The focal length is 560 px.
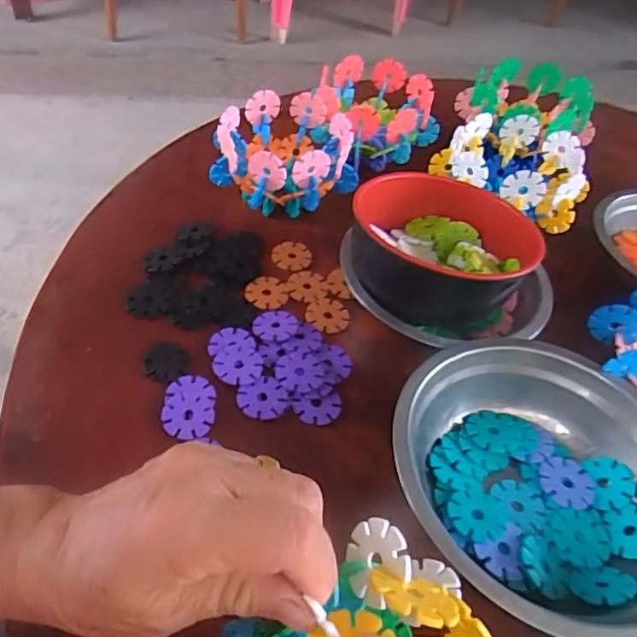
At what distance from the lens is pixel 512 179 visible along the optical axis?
43.6 centimetres

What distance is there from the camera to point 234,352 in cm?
38.4

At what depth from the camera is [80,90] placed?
1499 millimetres

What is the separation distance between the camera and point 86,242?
0.436 meters

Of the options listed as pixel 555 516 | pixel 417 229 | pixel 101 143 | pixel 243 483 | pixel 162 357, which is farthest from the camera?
pixel 101 143

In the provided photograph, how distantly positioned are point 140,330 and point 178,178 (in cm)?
18.5

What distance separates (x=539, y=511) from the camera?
0.346 m

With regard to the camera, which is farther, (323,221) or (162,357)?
(323,221)

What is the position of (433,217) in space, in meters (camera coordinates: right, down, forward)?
(0.086, -0.078, 0.438)

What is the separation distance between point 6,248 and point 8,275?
7.6 centimetres

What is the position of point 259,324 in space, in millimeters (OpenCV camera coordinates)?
(-44, 4, 406)

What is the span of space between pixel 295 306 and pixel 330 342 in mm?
42

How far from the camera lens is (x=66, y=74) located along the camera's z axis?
4.979ft

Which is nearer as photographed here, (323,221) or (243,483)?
(243,483)

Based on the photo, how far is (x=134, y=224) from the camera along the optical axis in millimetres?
463

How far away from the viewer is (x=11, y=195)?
1.188 metres

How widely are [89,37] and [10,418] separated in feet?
5.591

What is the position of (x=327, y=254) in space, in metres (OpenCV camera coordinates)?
(0.006, -0.053, 0.464)

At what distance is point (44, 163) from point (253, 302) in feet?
3.759

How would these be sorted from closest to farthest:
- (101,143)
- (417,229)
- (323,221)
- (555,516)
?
(555,516)
(417,229)
(323,221)
(101,143)

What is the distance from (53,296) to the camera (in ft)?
1.284

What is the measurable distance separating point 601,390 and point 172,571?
0.927 ft

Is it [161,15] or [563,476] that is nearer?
[563,476]
